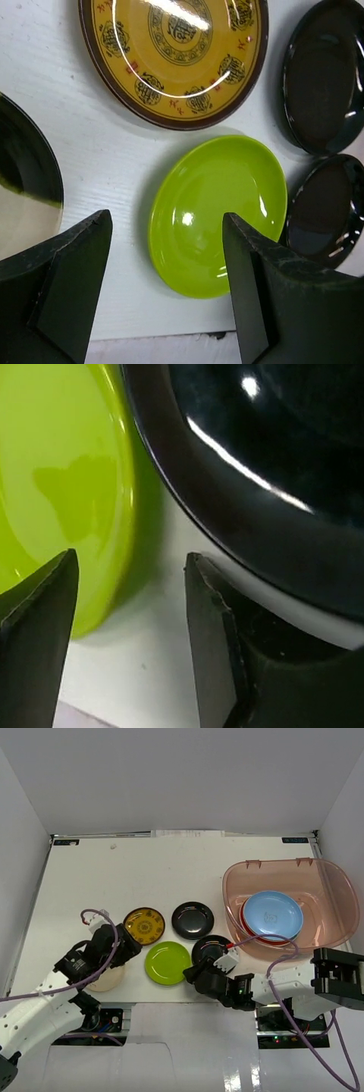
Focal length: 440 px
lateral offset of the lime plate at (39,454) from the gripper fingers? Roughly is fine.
left by 5 cm
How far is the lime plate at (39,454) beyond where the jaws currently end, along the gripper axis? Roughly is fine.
7 cm
